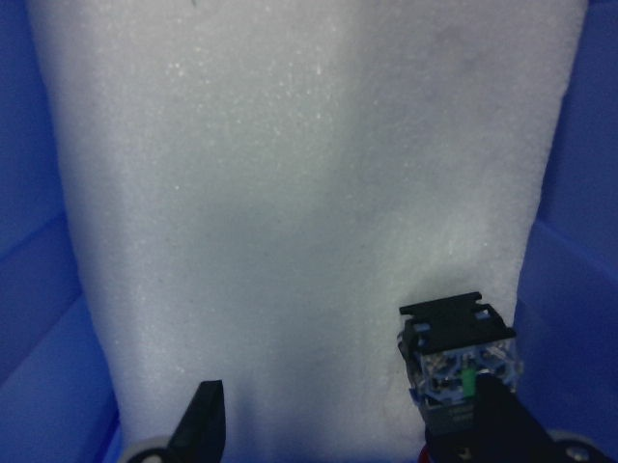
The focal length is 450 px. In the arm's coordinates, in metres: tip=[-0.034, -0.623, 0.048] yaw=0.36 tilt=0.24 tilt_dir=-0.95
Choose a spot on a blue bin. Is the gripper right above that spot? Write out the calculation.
Blue bin: at (59, 417)
Where the gripper would land: (334, 332)
Gap right in the image ≈ -0.110 m
Gap up in the image ≈ -0.013 m
Image right, in the arm's axes = (cos(yaw), sin(yaw)) = (cos(0.36), sin(0.36)) = (0.936, 0.352)
Image up, in the arm's axes = (-sin(yaw), cos(yaw)) = (-0.352, 0.936)
Move = gap right · image right + gap up · image up = -0.110 · (0.936, 0.352) + (-0.013) · (-0.352, 0.936) = (-0.098, -0.051) m
Target = tip + move = (-0.034, -0.623) + (-0.098, -0.051) = (-0.132, -0.674) m
Length of the move = √((-0.098)² + (-0.051)²) = 0.110 m
Lined up (within 0.02 m)? 0.110 ≥ 0.02, so no
